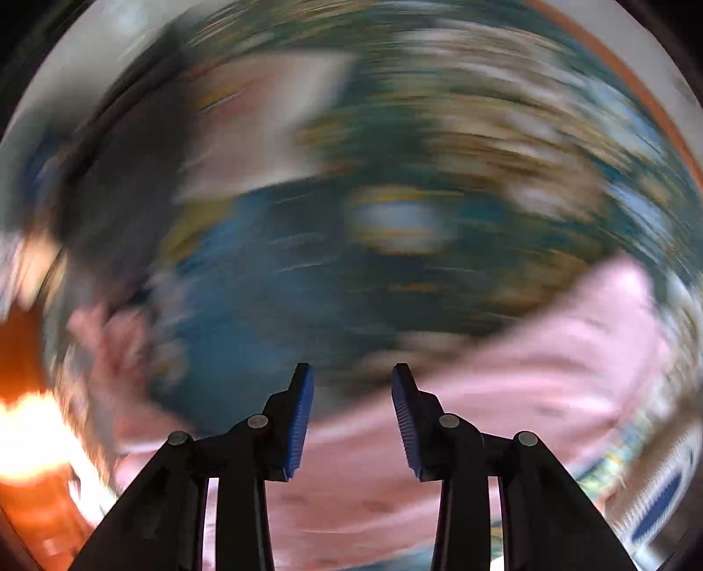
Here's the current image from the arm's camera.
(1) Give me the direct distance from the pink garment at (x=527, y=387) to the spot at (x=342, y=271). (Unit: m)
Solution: Looks like 0.231 m.
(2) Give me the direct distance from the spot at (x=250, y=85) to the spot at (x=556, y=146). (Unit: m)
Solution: Looks like 0.399 m.
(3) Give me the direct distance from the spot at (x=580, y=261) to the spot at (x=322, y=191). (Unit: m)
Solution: Looks like 0.309 m.
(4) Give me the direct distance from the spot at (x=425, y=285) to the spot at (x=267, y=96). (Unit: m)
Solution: Looks like 0.284 m.
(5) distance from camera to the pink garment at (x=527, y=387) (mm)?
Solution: Estimated at 223 mm.
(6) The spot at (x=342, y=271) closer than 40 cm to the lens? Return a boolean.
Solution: True
